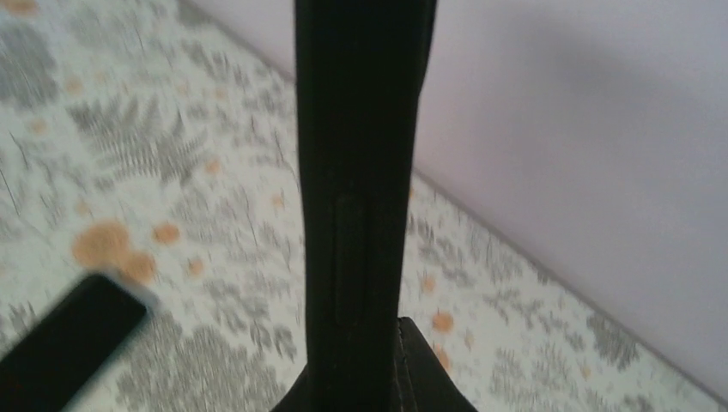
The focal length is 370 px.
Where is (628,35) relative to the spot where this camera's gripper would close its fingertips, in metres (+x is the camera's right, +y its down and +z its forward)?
(0.143, -0.129, 0.105)

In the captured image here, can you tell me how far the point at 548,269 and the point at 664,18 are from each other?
0.26 m

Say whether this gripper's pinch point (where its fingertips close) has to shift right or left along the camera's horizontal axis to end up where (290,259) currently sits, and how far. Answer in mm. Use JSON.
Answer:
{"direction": "left", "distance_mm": 74}

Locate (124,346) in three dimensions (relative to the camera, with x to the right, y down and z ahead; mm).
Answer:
(-198, 112, 300)

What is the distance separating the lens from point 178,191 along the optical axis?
1.198ft

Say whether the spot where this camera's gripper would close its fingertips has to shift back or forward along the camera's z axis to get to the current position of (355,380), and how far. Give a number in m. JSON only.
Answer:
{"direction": "back", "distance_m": 0.042}

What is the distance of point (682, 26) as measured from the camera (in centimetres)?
18.4

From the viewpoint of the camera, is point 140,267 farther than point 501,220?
No

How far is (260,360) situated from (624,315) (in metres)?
0.35

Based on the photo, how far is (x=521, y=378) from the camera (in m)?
0.34

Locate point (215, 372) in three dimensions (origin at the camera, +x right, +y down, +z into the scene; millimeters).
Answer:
(-125, 136, 305)

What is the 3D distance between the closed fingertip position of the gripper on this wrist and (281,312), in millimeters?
256

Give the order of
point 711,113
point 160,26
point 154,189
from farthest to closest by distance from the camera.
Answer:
point 160,26 → point 154,189 → point 711,113

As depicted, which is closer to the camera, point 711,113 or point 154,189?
point 711,113

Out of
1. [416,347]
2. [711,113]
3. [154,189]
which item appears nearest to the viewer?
[416,347]

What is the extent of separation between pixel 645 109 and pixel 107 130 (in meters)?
0.47

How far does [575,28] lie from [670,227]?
16.2cm

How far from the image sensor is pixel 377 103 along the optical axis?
0.135 feet

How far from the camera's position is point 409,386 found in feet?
0.20

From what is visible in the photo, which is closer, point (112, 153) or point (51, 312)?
point (51, 312)

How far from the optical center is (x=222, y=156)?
15.28 inches

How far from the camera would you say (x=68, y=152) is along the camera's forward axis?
0.36 m

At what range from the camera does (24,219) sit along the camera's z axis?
1.094 feet

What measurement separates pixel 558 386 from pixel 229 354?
11.77 inches

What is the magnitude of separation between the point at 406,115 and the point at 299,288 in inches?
12.58

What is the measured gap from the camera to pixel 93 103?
0.39 meters

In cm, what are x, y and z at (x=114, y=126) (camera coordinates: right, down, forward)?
(-26.4, -8.7, 38.4)
